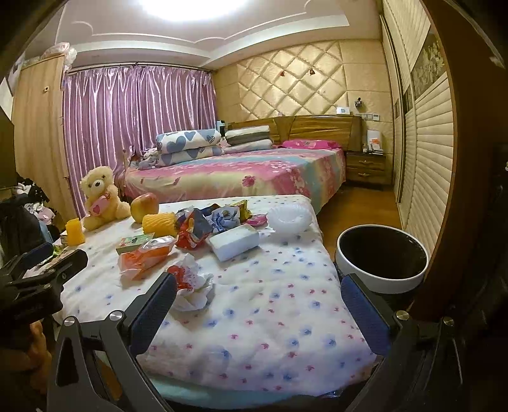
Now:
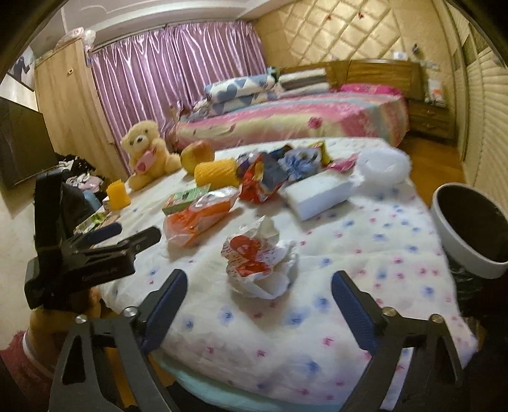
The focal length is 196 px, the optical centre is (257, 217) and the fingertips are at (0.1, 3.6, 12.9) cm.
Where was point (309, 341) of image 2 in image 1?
[221, 337]
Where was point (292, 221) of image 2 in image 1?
[214, 262]
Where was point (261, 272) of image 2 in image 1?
[185, 289]
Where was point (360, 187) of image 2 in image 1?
[269, 236]
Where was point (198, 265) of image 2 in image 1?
[144, 292]
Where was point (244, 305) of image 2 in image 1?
[177, 316]
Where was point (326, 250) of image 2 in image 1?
[236, 280]
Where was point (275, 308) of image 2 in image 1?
[197, 317]
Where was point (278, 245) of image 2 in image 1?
[199, 275]
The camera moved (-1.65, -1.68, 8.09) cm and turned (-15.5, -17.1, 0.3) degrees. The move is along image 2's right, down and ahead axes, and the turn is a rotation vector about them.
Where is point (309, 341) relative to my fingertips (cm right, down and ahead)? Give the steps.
Same point in image 1: (221, 337)
Lens distortion: large, but it has little effect on this depth
Without the rotation = (221, 337) rotated by (15.5, 17.1, -0.3) degrees = (281, 272)
Disparity in y = 272 - 341 = -69 px
Pixels from centre = 272 - 217 = 55 px
Depth = (focal length * move down - pixels from centre * move ahead) / disparity = (196 * (-1.68) - 55 * 8.09) / (-69) = (-329.28 - 444.95) / (-69) = -774.23 / (-69) = 11.2 cm
Right of the camera: about 3.5 cm
Down from the camera: about 8.5 cm
Offset = (right, down, depth) - fingertips = (3.5, 8.5, 11.2) - (0.1, 3.6, 12.9) = (3.4, 4.9, -1.7) cm
Is that point where the fingertips would close? no
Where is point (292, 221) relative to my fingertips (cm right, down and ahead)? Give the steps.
Same point in image 1: (214, 262)
Lens distortion: too large to triangulate
Estimated depth: about 22.2 cm
Right of the camera = (x - centre x) * depth / focal length = (292 - 257) * 22.2 / 196 = 4.0 cm
Down from the camera = (y - centre y) * depth / focal length = (221 - 217) * 22.2 / 196 = 0.5 cm
Offset = (right, down, depth) - fingertips = (4.0, 0.5, 22.2) - (0.1, 3.6, 12.9) = (3.9, -3.1, 9.3) cm
Is that point where the fingertips would close? no
